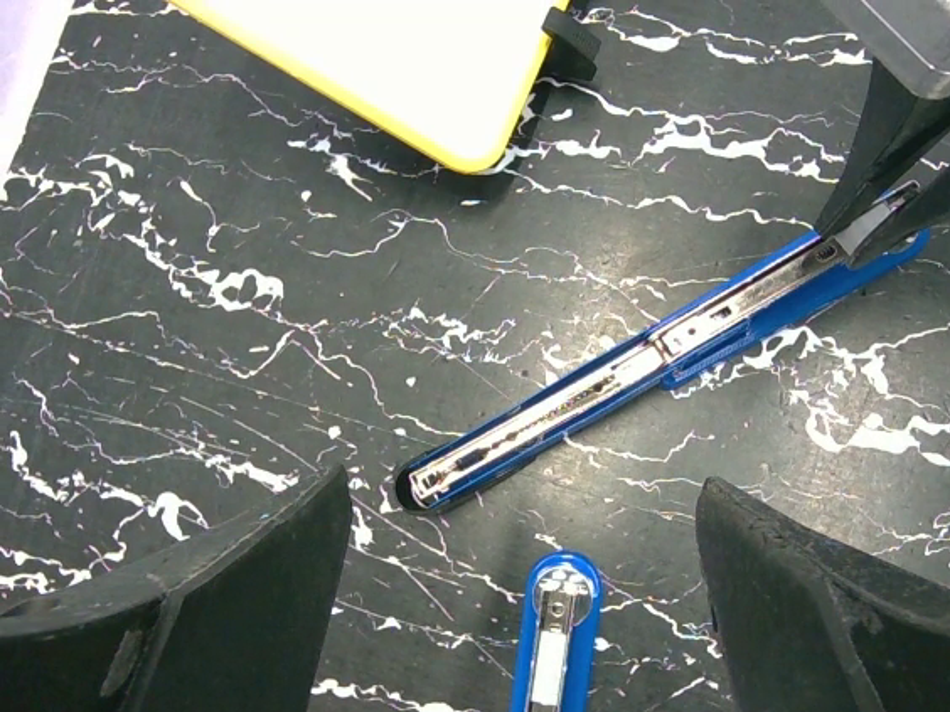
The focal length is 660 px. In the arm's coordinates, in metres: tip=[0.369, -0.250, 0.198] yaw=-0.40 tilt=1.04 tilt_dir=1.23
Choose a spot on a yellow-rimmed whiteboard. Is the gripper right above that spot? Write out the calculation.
Yellow-rimmed whiteboard: at (440, 71)
Where the gripper would land: (562, 508)
Error right in the image ≈ -0.054 m
Error up in the image ≈ 0.205 m
Image right, in the arm's axes = (cos(yaw), sin(yaw)) = (cos(-0.40), sin(-0.40)) = (0.921, -0.389)
Image up, in the arm's axes = (-sin(yaw), cos(yaw)) = (0.389, 0.921)
Move = error right × image right + error up × image up = -0.054 × (0.921, -0.389) + 0.205 × (0.389, 0.921) = (0.030, 0.210) m
Goal = tip + move = (0.369, -0.250) + (0.030, 0.210) = (0.399, -0.040) m
Length of the move = √(0.030² + 0.210²) = 0.212 m
Lined up (within 0.02 m)? 0.212 ≥ 0.02, so no
